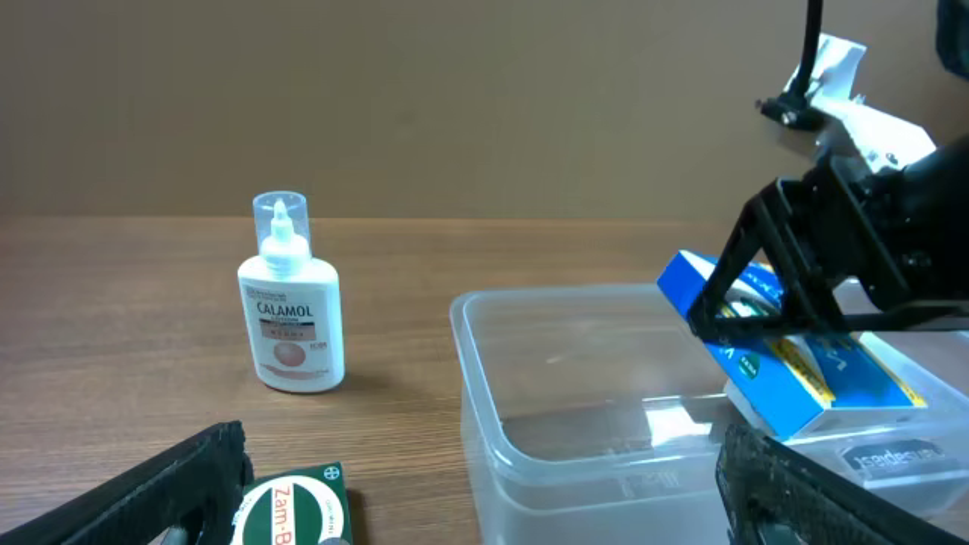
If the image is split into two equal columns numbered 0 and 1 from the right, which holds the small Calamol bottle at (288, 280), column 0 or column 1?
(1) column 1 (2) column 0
(1)
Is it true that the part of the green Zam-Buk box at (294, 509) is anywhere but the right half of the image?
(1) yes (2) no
(1)
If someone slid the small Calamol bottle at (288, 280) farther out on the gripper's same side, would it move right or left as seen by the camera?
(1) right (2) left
(2)
